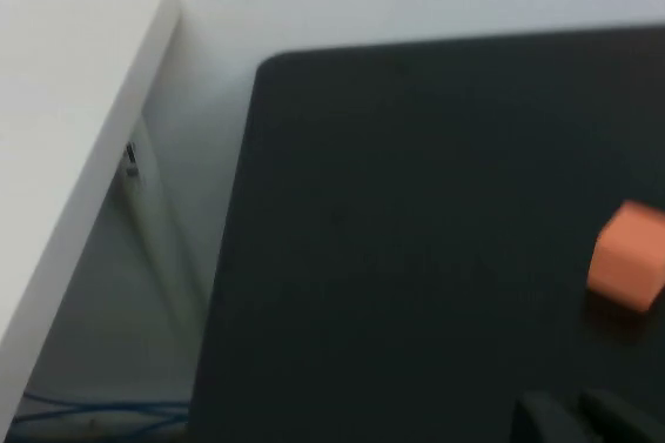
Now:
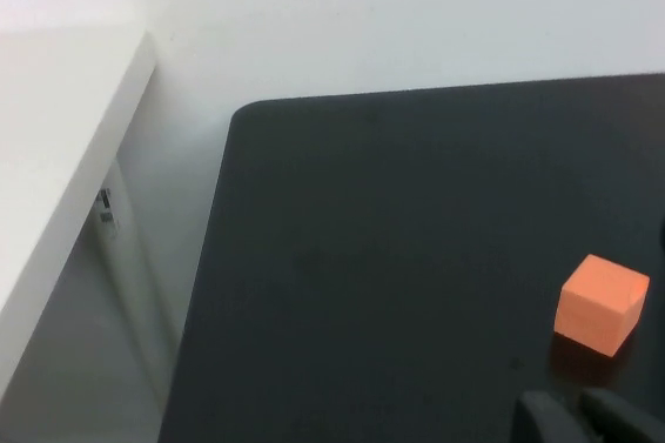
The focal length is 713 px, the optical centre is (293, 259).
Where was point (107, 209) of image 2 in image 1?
[133, 164]
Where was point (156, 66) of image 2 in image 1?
[180, 16]
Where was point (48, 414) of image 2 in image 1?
[84, 364]
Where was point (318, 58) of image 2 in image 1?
[344, 4]
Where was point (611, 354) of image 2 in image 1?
[644, 309]
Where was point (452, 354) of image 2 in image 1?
[482, 311]
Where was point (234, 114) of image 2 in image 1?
[259, 66]
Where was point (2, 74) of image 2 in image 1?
[24, 31]
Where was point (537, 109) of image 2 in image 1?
[572, 53]
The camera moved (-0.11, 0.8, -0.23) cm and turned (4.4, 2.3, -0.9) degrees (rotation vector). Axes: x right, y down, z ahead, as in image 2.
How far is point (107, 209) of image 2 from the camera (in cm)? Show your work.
Match in image 1: (133, 164)
Lens distortion: small
Corrected for the turn = (133, 164) rotated by (-4.4, -2.3, 0.9) degrees = (105, 216)
Disparity in y = 216 − 209 = 7 px, too small to triangulate
Estimated depth ≈ 59.6 cm
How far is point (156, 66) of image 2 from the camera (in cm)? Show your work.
Match in image 1: (180, 16)
Lens distortion: small
Corrected for the turn = (180, 16) rotated by (-4.4, -2.3, 0.9) degrees = (157, 72)
Disparity in y = 72 − 66 = 6 px, too small to triangulate
Estimated depth ≈ 61.4 cm
